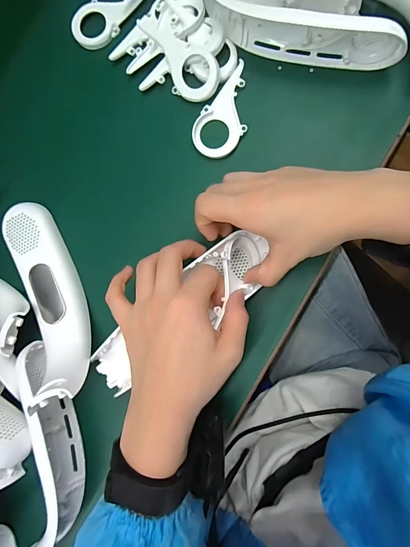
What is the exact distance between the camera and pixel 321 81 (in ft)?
1.028

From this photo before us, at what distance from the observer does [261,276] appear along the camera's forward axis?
27.8 cm

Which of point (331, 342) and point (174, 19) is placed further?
point (331, 342)

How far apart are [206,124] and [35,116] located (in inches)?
7.37

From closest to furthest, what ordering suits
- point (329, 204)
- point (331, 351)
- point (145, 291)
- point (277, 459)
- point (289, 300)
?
1. point (329, 204)
2. point (145, 291)
3. point (289, 300)
4. point (277, 459)
5. point (331, 351)

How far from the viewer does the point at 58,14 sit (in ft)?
1.174

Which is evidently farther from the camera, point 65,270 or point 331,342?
point 331,342

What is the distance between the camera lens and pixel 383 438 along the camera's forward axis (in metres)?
0.247

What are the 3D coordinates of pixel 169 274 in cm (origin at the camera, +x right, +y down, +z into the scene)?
(-2.7, 0.1, 26.5)

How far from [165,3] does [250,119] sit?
0.455ft

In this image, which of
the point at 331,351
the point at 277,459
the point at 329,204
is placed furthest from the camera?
the point at 331,351

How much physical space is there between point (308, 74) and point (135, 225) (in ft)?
0.717

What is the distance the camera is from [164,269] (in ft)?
0.870

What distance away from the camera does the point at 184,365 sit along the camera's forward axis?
238 mm

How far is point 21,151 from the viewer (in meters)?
0.370

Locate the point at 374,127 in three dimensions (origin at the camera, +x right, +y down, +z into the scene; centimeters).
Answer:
(15.3, -13.2, 30.3)

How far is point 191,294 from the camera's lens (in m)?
0.248

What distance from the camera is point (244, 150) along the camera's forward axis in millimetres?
324

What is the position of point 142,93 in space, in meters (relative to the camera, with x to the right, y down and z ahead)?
(-0.063, -0.179, 0.342)

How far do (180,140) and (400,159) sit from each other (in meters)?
0.297

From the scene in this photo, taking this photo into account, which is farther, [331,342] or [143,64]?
[331,342]

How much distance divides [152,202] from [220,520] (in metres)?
0.361

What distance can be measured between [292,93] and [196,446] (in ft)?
1.036
